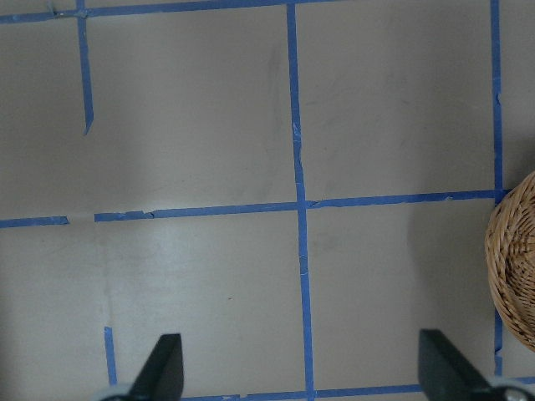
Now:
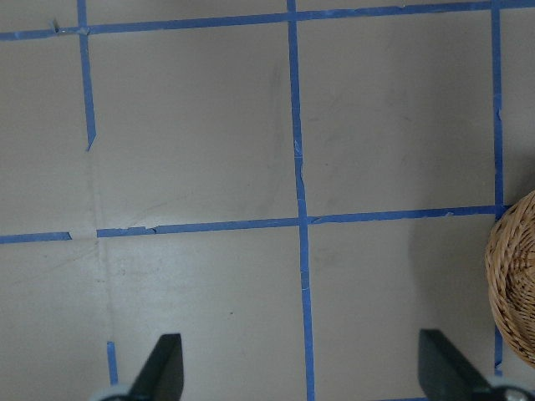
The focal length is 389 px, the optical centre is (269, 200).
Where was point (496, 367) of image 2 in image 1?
[497, 353]
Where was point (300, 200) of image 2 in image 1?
[299, 185]
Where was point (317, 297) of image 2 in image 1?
[315, 282]
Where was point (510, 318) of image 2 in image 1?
[510, 301]
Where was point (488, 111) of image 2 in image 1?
[487, 95]
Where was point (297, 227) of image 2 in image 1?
[295, 211]
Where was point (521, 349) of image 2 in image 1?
[521, 332]
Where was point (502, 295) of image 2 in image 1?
[502, 278]
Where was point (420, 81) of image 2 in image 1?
[419, 64]
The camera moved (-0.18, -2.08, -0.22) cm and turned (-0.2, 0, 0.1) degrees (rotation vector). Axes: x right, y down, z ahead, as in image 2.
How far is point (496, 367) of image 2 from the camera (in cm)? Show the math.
In image 1: (497, 353)
Lens distortion: small
Without the rotation = (497, 353) rotated by (0.2, 0, -0.1) degrees = (497, 351)
Shift in y = 351 - 367 = -16 px
Pixels from centre = 351 - 200 = 151 px
Depth = (focal length * move down - pixels from centre * move ahead) / shift = (389 * (-2.08) - 151 * (-0.22)) / (-16) = (-809.12 - (-33.22)) / (-16) = -775.9 / (-16) = 48.5 cm
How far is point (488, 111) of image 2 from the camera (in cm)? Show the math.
In image 1: (487, 95)
Lens distortion: small
Without the rotation = (487, 95) rotated by (0.2, 0, -0.1) degrees = (487, 93)
Shift in y = 93 - 111 = -18 px
Pixels from centre = 93 - 200 = -107 px
Depth = (focal length * move down - pixels from centre * move ahead) / shift = (389 * (-2.08) - (-107) * (-0.22)) / (-18) = (-809.12 - 23.54) / (-18) = -832.66 / (-18) = 46.3 cm
